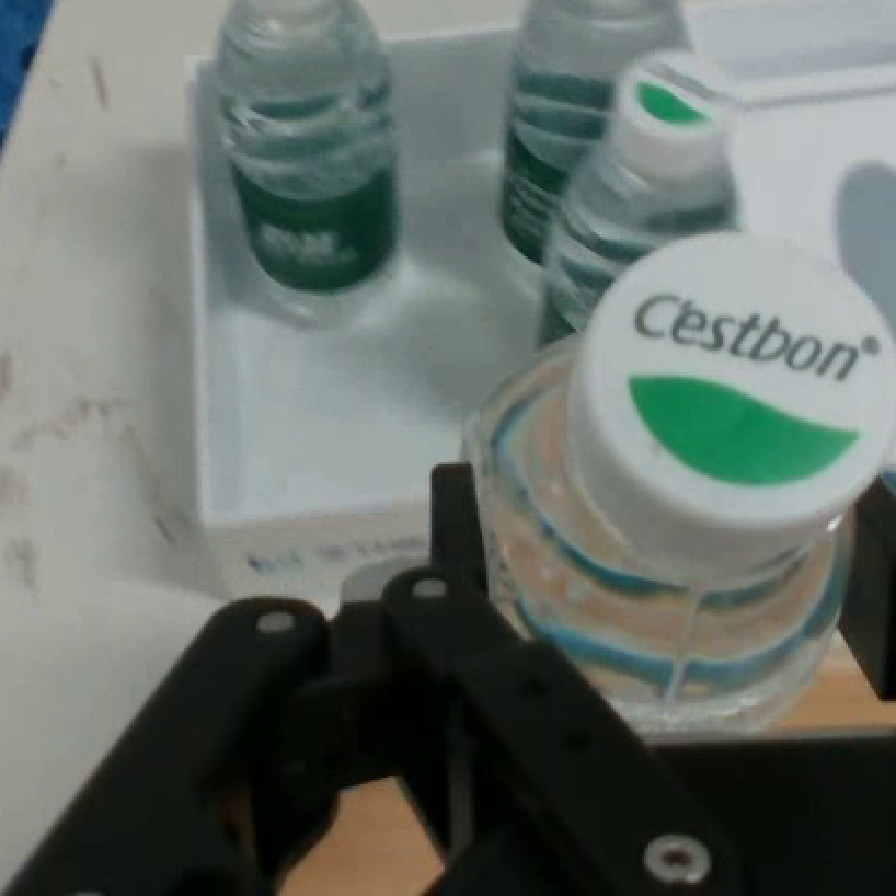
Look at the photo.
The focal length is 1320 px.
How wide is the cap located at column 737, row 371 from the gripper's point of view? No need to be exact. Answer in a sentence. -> The true width of the cap located at column 737, row 371 is 4 centimeters.
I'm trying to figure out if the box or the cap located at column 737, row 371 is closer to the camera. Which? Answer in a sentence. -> Between the box and the cap located at column 737, row 371, the one more in the foreground is the cap.
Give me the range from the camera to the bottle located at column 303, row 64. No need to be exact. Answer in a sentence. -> The range from the camera to the bottle located at column 303, row 64 is 40 centimeters.
